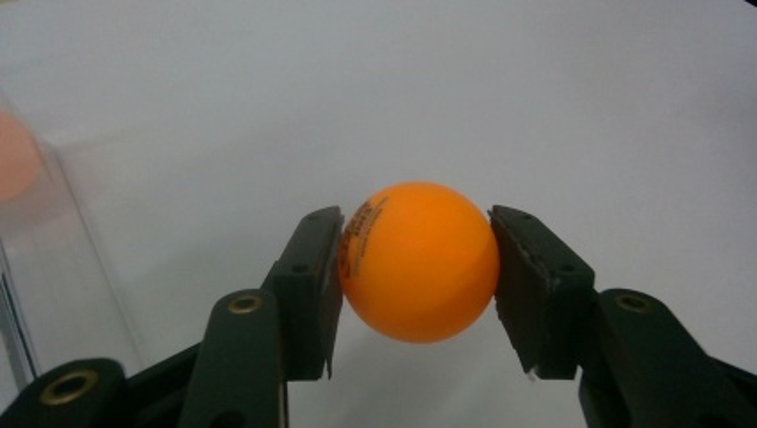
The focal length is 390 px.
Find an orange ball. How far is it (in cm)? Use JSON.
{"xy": [418, 254], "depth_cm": 7.0}
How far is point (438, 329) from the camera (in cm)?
7.8
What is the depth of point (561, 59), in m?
0.283
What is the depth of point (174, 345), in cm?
15.0
